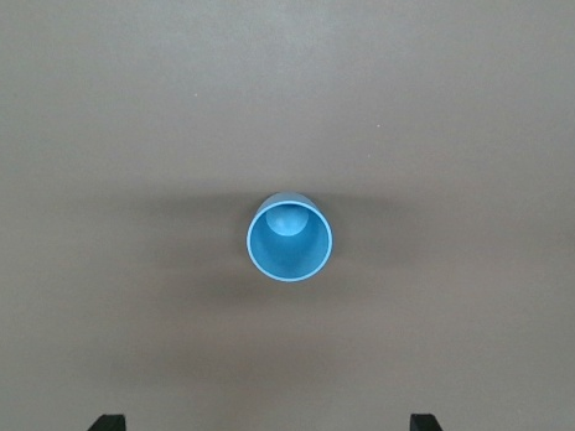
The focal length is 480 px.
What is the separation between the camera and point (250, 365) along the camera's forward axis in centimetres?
60.0

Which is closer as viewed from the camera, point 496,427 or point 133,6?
point 133,6

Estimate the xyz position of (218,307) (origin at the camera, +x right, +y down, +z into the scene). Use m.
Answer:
(-0.083, 0.112, 0.577)

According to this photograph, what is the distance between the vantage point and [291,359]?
59.9 cm

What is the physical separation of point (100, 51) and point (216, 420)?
1.516 feet

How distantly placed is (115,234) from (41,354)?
0.616 feet

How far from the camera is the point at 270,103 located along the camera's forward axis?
516 mm

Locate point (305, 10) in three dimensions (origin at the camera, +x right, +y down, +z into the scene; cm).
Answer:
(1.8, -20.6, 49.4)

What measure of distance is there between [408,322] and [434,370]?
0.270 feet

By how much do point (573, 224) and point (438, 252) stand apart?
0.546 ft

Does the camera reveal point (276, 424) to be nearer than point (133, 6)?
No

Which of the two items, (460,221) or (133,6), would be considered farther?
(460,221)

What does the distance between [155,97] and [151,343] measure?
11.50 inches

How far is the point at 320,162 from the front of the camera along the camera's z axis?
0.535 meters

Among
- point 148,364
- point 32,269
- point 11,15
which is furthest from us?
point 148,364

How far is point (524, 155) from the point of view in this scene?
0.540 m

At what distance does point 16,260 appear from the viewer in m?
0.552

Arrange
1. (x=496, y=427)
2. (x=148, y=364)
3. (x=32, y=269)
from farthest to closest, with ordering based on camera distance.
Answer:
(x=496, y=427) > (x=148, y=364) > (x=32, y=269)

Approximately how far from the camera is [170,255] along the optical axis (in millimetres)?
557

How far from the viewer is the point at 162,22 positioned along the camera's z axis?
1.616 ft

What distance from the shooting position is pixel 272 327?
58.7cm

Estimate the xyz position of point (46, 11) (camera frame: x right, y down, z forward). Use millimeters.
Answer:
(-236, -199, 486)

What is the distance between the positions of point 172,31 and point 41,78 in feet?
0.470
